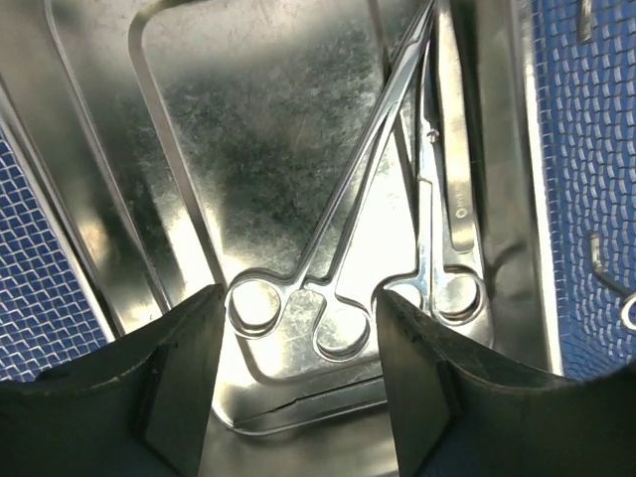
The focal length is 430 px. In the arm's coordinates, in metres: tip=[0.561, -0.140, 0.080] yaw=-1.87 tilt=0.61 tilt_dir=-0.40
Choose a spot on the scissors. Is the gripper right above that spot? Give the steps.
Scissors: pixel (286, 283)
Where the gripper would land: (293, 257)
Error right in the picture ≈ -0.003 m
Error up in the picture ≈ -0.011 m
Picture right, in the arm's axes = (cos(yaw), sin(yaw)) = (cos(-1.87), sin(-1.87)) = (-0.295, -0.956)
Picture up, in the arm's axes = (-sin(yaw), cos(yaw)) = (0.956, -0.295)
Move = error right × picture right + error up × picture up = -0.003 × (-0.295, -0.956) + (-0.011) × (0.956, -0.295) = (-0.010, 0.006) m
Goal = tip + move = (0.561, -0.140) + (-0.010, 0.006) = (0.551, -0.134) m
Distance to move = √((-0.010)² + 0.006²) = 0.012 m
Lined up (within 0.02 m)? 0.012 < 0.02, so yes
